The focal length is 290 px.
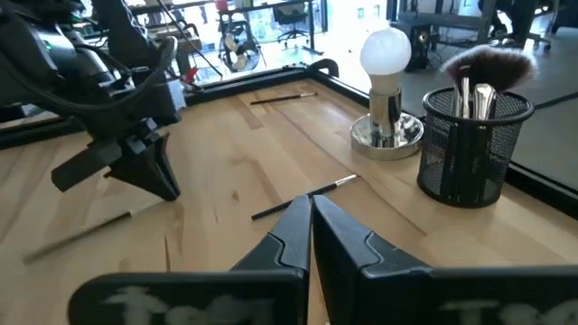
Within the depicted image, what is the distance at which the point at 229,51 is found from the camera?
3.790m

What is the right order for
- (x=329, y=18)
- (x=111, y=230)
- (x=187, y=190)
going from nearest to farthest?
(x=111, y=230) < (x=187, y=190) < (x=329, y=18)

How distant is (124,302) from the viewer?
3.4 centimetres

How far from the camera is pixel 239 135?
0.492 m

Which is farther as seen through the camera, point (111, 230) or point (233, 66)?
point (233, 66)

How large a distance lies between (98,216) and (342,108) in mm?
413

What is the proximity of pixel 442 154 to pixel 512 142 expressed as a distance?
0.058 m

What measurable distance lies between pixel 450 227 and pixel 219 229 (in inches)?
9.03

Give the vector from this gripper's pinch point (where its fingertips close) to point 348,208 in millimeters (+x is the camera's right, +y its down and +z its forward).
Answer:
(55, 34, 206)

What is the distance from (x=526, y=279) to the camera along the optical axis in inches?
1.39

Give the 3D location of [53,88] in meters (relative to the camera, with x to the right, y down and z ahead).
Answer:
(-0.192, -0.059, 0.238)

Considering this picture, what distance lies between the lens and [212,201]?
350 millimetres

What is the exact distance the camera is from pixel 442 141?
283 millimetres

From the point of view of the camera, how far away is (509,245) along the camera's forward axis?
254 mm

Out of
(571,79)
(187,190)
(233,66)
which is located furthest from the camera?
(233,66)

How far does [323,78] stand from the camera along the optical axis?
0.672m

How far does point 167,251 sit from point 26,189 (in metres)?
0.292

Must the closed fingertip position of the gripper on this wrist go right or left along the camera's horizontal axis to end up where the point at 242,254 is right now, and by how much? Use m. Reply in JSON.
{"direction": "left", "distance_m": 0.053}

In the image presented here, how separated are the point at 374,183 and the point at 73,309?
1.108ft

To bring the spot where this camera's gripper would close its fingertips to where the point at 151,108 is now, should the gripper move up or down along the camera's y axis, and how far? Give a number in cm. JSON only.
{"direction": "up", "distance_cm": 7.1}

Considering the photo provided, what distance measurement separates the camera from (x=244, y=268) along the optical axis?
0.190 ft

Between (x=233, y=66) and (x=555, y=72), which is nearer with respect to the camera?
(x=555, y=72)

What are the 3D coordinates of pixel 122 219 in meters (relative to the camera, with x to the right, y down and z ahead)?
(-0.191, 0.069, 0.338)

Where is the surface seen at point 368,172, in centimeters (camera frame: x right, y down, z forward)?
(10.1, 1.6, 36.7)

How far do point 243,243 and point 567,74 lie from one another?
146.77 inches

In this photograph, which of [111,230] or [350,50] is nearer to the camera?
[111,230]

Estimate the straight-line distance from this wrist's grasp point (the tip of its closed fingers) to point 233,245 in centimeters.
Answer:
20.1
